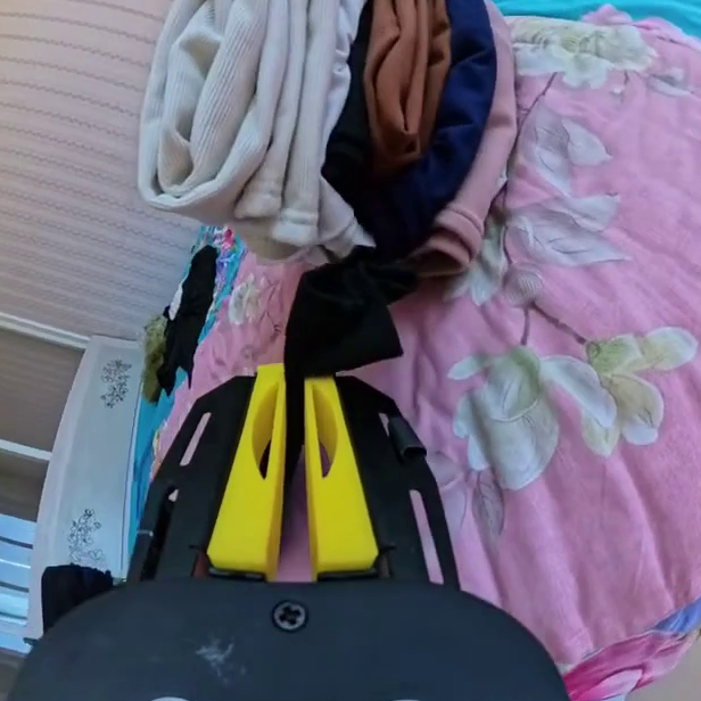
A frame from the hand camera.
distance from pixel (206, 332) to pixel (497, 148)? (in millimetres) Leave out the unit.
942
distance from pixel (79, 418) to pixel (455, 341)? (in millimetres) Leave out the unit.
2159
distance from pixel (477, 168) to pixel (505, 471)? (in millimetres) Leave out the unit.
230
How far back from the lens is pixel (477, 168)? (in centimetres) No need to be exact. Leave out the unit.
23
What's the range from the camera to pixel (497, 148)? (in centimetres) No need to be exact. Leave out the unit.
24
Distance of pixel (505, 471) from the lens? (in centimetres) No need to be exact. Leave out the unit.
21
